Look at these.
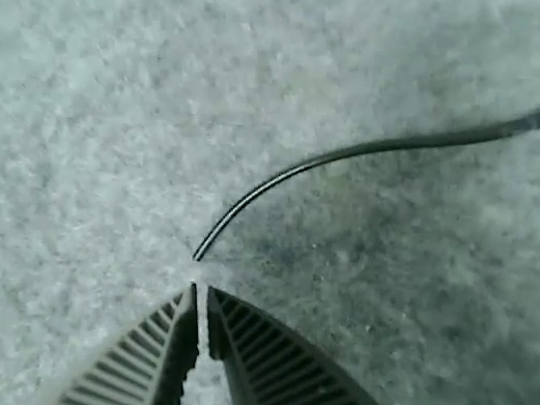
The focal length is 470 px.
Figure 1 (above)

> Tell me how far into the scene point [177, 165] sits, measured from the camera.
about 169mm
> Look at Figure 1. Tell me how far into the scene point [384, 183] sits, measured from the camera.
about 150mm
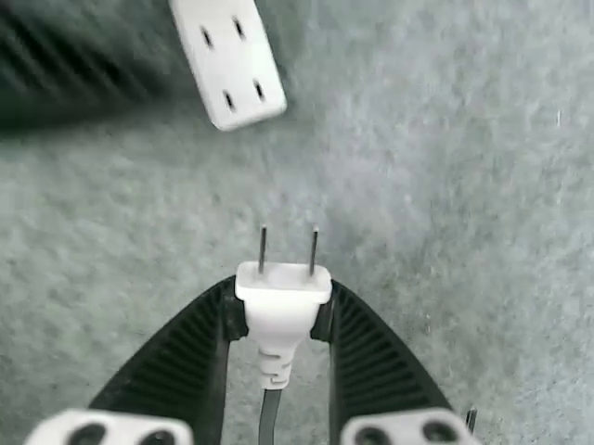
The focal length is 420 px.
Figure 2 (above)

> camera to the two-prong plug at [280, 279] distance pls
about 125mm
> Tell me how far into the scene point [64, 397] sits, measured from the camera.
about 203mm
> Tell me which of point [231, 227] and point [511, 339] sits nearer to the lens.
point [231, 227]
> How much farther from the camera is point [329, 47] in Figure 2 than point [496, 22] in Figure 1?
26mm
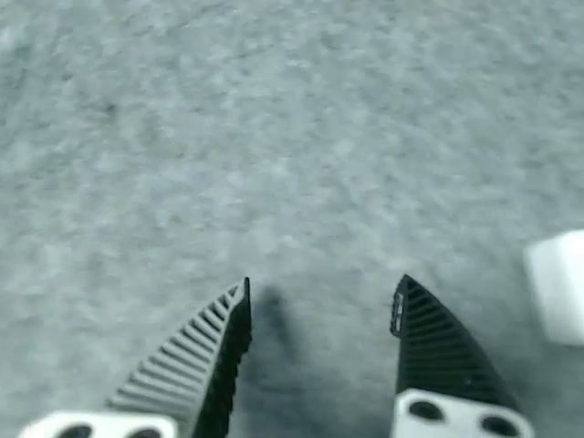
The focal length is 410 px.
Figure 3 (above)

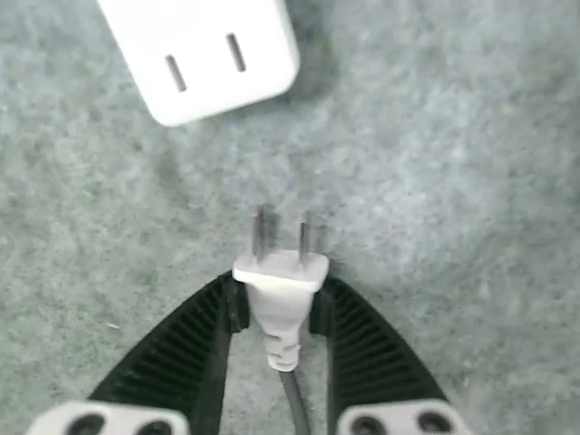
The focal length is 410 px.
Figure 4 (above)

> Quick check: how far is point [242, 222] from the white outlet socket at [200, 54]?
about 48mm
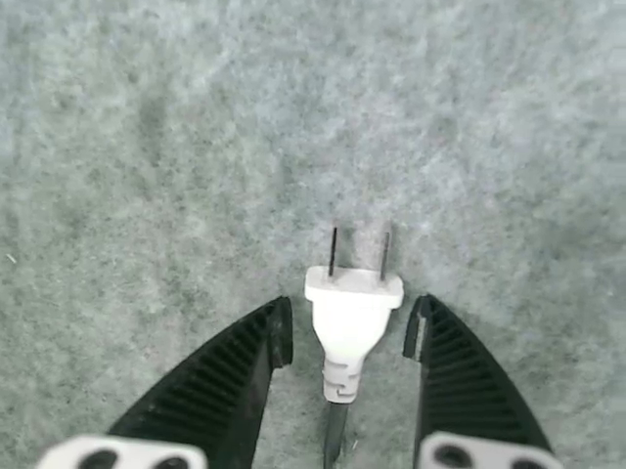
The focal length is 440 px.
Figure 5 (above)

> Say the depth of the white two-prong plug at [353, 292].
about 126mm
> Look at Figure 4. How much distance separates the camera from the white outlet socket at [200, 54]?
about 76mm
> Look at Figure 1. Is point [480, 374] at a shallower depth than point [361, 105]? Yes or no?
yes
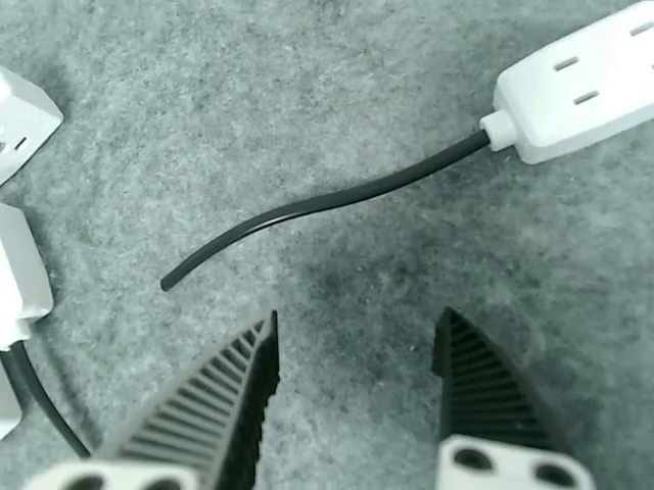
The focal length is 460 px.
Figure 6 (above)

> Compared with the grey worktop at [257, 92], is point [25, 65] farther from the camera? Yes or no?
yes
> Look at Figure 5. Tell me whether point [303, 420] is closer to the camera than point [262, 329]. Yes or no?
no
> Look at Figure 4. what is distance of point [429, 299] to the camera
about 118mm
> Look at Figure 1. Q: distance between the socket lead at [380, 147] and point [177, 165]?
about 71mm
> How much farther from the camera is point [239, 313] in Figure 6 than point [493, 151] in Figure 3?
27mm
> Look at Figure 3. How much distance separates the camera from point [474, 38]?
about 132mm
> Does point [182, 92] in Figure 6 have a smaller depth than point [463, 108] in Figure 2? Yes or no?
yes
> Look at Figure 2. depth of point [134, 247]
about 188mm
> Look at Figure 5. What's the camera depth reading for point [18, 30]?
about 117mm
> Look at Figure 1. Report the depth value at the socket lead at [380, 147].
about 152mm
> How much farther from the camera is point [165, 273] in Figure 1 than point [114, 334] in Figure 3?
35mm
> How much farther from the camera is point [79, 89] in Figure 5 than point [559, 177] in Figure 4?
23mm
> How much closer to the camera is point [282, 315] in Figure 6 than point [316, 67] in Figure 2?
29mm
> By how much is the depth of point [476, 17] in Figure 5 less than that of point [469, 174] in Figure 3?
21mm
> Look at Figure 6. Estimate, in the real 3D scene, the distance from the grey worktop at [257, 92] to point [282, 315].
about 77mm
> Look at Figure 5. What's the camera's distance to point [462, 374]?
about 96mm
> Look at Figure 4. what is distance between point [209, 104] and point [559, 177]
about 84mm
